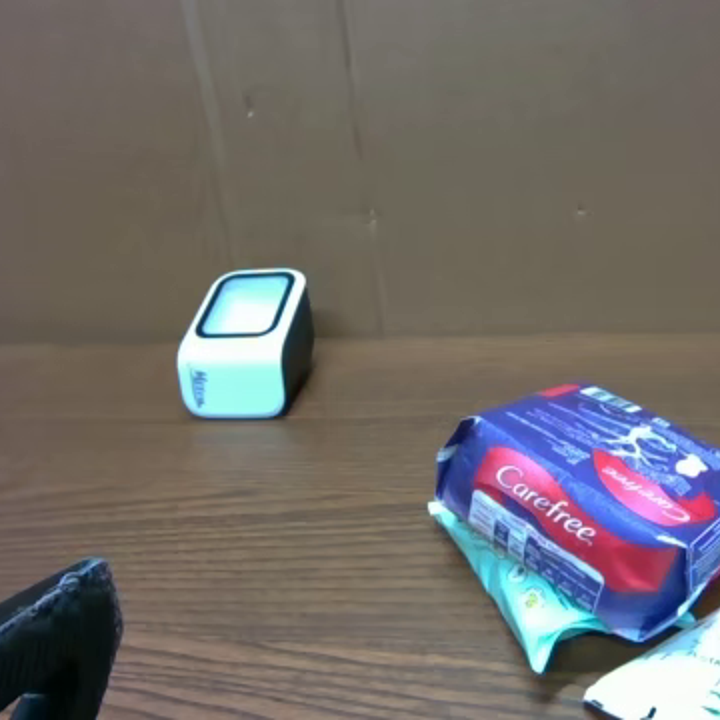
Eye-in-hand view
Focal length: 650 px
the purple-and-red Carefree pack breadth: 120 mm
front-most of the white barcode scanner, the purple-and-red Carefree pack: The purple-and-red Carefree pack
